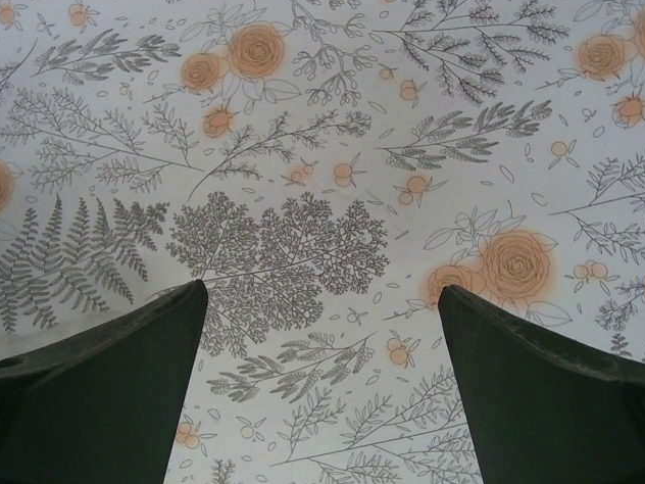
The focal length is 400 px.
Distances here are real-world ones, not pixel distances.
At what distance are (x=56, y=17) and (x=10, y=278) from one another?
191mm

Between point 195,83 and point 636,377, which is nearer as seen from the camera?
point 636,377

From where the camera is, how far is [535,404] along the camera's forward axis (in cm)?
8.2

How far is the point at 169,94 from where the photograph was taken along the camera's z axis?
0.909 ft

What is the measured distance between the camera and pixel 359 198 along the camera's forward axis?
25.7 cm

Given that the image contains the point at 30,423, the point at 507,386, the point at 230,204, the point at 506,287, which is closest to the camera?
the point at 30,423

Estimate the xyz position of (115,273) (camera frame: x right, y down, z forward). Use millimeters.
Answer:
(-140, 21, 271)

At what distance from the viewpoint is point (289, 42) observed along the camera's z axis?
10.65 inches

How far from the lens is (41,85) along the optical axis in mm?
289

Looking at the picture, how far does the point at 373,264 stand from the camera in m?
0.253

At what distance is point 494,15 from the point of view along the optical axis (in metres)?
0.257

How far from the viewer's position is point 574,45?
0.250 metres

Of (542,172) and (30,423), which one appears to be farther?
(542,172)

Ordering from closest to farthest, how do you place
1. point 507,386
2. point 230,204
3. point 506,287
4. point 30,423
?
point 30,423, point 507,386, point 506,287, point 230,204

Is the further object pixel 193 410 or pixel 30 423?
pixel 193 410

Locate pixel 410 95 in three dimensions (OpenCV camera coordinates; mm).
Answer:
(57, -95, 258)

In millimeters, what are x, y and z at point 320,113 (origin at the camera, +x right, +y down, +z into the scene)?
(-1, -84, 264)

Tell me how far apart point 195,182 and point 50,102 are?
0.127m

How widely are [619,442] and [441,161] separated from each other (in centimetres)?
21.2

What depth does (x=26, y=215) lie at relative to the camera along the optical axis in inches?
11.10

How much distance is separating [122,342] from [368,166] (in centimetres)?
19.7

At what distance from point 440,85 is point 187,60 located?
173mm

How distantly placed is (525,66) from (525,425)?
0.240 m
